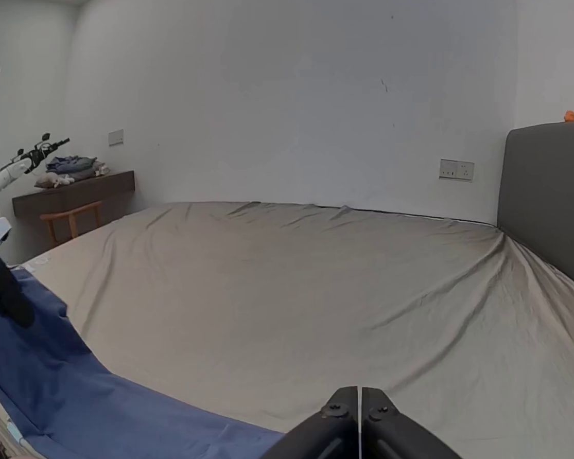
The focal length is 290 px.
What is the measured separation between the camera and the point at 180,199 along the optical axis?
1817mm

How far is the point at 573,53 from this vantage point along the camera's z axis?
22.16 inches

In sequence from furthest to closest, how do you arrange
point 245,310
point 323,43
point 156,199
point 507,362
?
point 156,199 > point 323,43 > point 245,310 > point 507,362

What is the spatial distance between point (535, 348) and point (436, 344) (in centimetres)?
19.5

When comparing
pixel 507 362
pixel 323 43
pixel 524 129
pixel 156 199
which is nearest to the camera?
pixel 507 362

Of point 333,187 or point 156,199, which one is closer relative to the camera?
point 333,187

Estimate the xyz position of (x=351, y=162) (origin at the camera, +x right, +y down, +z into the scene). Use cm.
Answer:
(31.4, -34.5, 144.1)

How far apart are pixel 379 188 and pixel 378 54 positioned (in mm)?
695

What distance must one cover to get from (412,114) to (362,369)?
4.233ft

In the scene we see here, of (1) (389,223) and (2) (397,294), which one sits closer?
(2) (397,294)

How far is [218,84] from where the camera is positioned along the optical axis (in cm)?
155.5

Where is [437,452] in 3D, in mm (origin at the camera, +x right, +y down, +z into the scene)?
(34, 55, 51)

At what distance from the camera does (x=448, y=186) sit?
51.59 inches

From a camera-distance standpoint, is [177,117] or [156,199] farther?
[156,199]

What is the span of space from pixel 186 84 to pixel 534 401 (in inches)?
79.00

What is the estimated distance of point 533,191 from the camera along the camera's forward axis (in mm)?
839

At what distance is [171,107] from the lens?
5.521ft

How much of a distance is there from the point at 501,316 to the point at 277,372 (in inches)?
18.06

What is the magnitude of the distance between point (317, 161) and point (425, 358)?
123.9 cm

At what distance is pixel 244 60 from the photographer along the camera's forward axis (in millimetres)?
1477

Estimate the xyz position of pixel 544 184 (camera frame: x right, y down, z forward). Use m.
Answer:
(0.889, -0.196, 0.749)

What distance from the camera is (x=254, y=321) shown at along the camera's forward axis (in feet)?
1.773

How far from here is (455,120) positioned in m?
1.221
